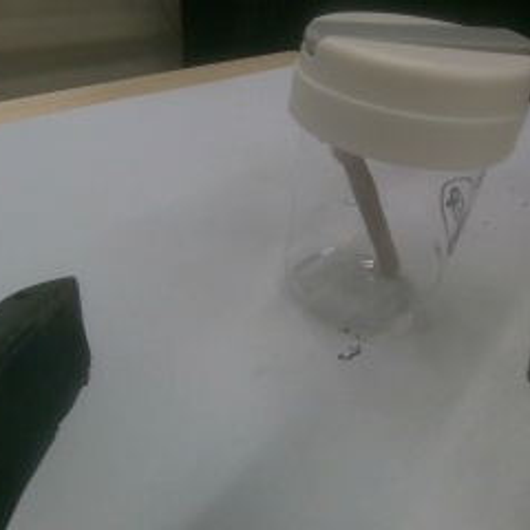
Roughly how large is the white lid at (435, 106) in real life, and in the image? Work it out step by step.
True span ≈ 7.6 cm
Edges: (291, 89), (524, 117)
Apparent span = sqrt((524 - 291)^2 + (117 - 89)^2) = 235 px
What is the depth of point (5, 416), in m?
0.067
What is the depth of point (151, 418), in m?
0.170
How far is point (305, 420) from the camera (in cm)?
17.5
